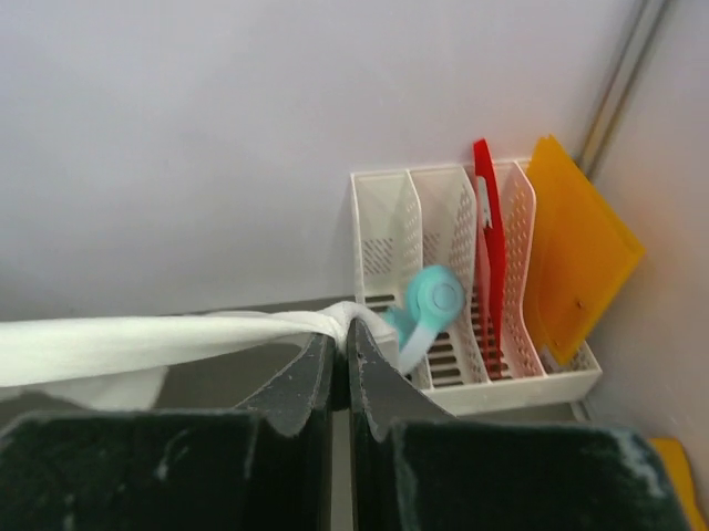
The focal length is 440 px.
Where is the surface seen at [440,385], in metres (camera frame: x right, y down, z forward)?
(0.137, 0.186, 0.690)

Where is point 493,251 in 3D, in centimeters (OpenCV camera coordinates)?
(15.5, -1.9, 48.2)

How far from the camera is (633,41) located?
0.508m

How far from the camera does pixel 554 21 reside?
496mm

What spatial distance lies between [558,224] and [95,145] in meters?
0.609

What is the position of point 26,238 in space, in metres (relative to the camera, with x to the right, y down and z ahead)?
(-0.489, -0.046, 0.639)

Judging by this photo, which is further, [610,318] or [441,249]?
[441,249]

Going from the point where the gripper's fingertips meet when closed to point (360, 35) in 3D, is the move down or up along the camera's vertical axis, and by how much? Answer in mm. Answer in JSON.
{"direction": "up", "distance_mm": 283}

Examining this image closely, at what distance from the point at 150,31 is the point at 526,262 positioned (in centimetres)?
55.3

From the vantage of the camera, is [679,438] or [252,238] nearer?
[679,438]

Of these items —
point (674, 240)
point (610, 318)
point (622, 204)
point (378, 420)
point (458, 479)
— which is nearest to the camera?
point (458, 479)

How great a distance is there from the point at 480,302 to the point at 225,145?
40.1 cm

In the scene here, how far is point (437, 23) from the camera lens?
48.5 cm

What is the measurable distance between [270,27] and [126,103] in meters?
0.197

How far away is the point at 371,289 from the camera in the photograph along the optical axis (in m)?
0.809

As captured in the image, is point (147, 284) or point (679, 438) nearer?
point (679, 438)

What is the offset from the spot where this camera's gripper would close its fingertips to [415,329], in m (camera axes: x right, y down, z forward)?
(0.084, 0.058, 0.417)

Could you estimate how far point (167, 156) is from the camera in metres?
0.569

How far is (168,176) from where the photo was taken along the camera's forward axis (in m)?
0.592

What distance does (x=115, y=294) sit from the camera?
0.750 m

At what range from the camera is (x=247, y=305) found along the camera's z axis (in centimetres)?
81.1

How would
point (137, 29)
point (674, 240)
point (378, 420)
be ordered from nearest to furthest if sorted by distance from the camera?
point (378, 420)
point (137, 29)
point (674, 240)

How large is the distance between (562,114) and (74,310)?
33.56 inches

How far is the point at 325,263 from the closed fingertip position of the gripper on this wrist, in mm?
606

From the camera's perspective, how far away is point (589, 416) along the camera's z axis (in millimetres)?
666

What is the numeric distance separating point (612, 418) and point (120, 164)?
0.789m

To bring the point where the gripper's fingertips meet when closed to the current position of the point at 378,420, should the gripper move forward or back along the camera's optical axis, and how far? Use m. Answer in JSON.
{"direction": "back", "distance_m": 0.081}
